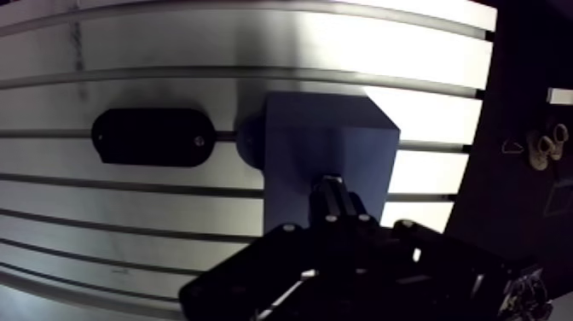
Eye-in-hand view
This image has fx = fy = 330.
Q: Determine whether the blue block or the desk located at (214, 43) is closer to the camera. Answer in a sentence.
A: Of the blue block and the desk, the one in front from the camera's view is the blue block.
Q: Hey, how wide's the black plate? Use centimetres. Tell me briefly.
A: Measured across, the black plate comes to 4.5 cm.
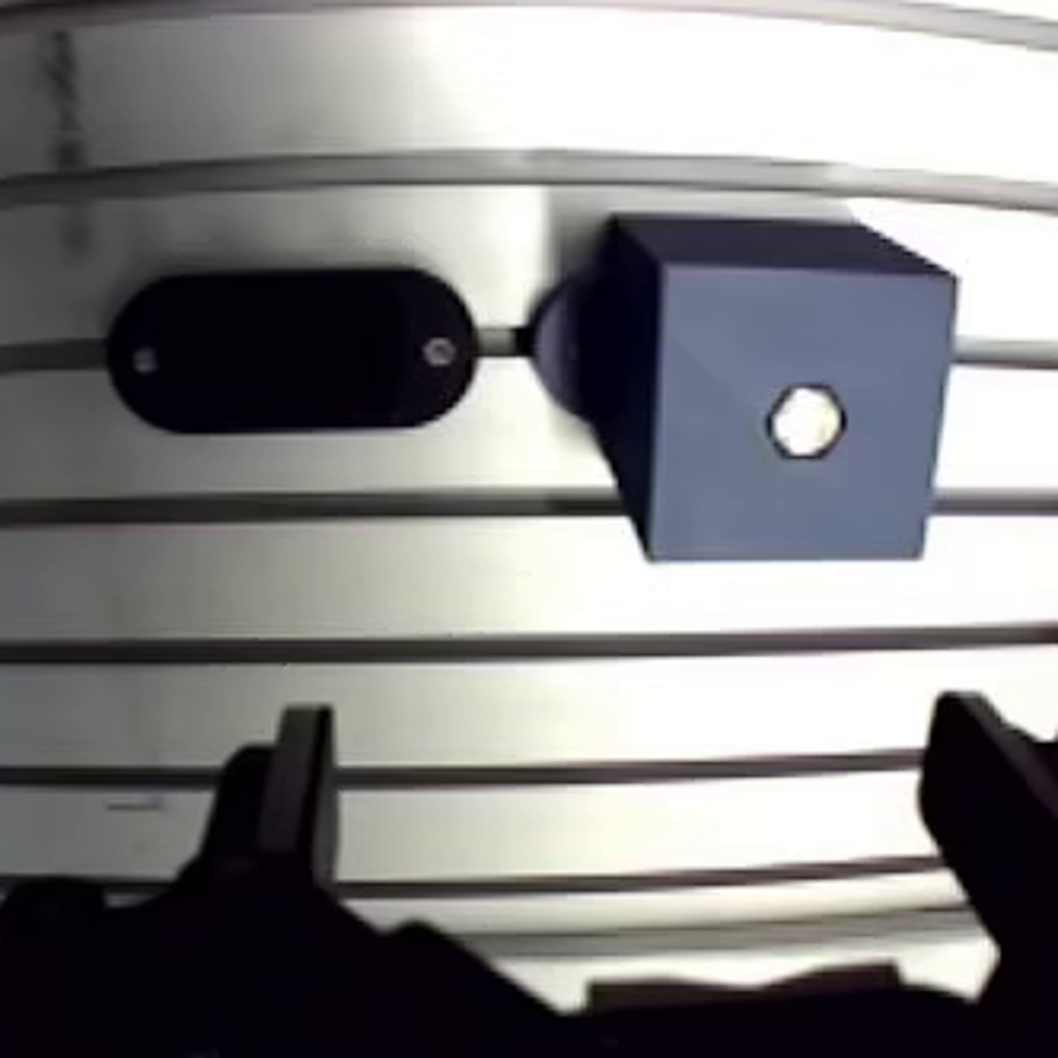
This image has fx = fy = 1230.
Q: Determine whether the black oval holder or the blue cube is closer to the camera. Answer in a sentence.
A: Of the black oval holder and the blue cube, the one in front from the camera's view is the blue cube.
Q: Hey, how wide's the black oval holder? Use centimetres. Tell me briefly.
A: Measured across, the black oval holder comes to 4.5 cm.
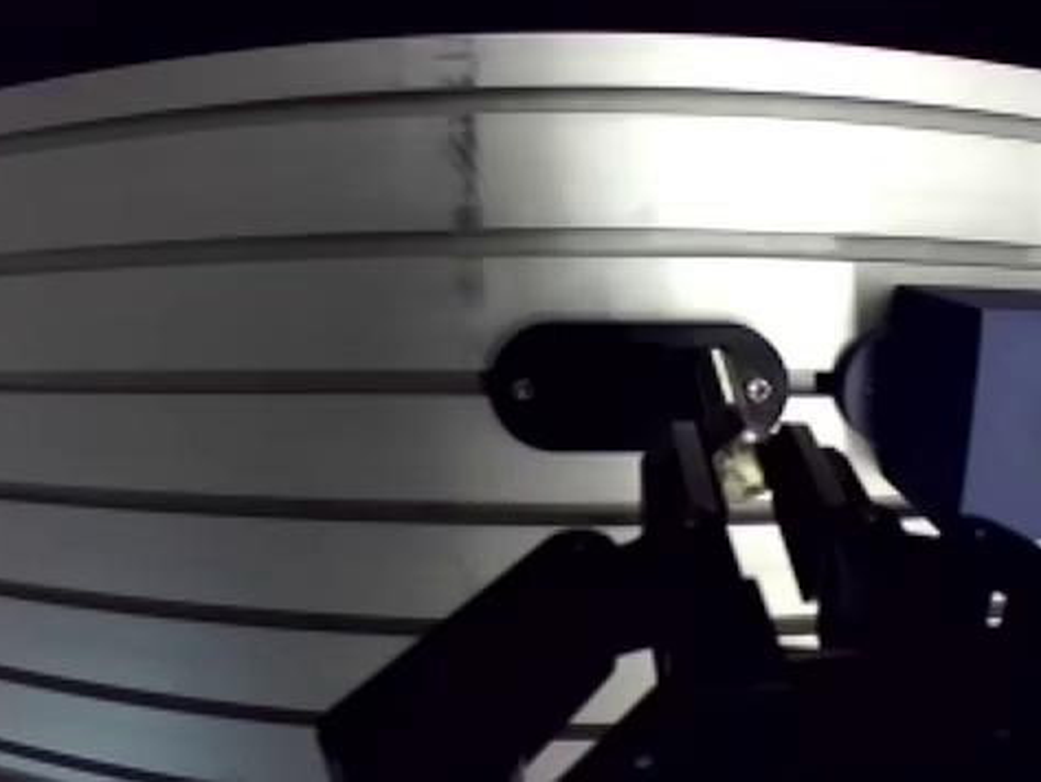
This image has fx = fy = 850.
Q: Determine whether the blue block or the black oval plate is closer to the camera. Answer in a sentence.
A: Of the blue block and the black oval plate, the one in front from the camera's view is the blue block.
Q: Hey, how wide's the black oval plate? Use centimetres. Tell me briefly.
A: Measured across, the black oval plate comes to 4.5 cm.
